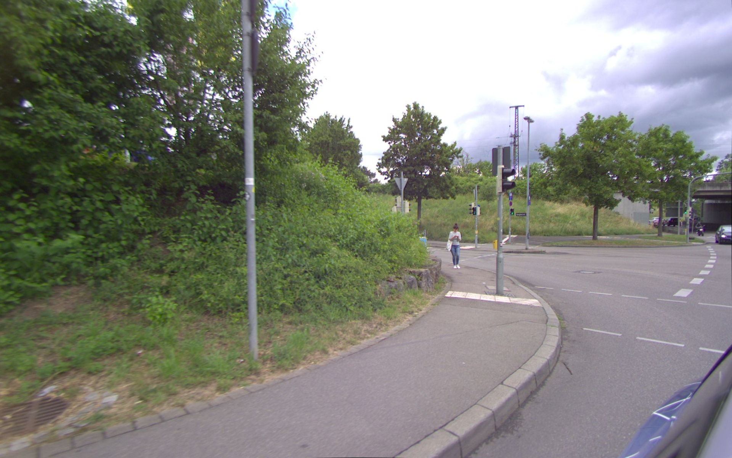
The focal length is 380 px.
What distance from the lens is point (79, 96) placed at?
14.3ft

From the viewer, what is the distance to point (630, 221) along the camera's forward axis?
48.2 meters

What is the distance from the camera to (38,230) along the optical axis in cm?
427

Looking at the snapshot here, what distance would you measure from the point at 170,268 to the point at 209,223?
92 cm

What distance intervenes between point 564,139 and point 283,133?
1118 inches

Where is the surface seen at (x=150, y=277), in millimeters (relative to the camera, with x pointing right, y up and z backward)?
(-2659, -642, -4784)

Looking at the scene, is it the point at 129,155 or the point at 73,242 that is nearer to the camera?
the point at 73,242

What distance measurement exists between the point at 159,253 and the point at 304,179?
4.14 metres

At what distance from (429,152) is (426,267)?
27.1 metres

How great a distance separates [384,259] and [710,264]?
53.0 ft

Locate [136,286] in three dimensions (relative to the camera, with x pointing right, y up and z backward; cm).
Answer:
(-269, -71, -454)

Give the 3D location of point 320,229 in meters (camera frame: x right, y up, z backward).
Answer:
(-0.74, -0.09, -6.83)

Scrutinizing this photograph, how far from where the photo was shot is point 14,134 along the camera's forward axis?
13.1 ft

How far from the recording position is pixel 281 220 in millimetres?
6533

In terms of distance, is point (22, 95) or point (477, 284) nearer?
point (22, 95)

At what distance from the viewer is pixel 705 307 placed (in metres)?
7.24

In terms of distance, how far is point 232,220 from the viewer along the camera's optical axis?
6.06m

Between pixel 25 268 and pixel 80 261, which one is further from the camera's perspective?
pixel 80 261

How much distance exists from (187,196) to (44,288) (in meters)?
2.86

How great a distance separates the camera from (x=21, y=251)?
373 cm

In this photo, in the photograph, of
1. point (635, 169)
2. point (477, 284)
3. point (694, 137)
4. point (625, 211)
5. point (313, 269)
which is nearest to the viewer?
point (313, 269)

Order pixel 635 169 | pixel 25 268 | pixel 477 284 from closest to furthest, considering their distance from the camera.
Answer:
pixel 25 268 < pixel 477 284 < pixel 635 169

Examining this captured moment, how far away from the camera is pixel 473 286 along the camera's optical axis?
31.0 feet
